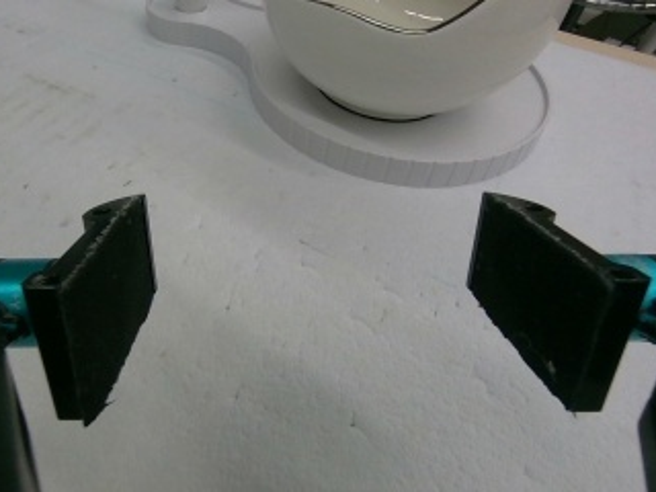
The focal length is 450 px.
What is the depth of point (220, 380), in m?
0.145
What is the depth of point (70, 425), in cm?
13.3
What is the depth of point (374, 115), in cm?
21.7
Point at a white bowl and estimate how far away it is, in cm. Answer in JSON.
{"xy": [404, 58], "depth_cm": 16.9}
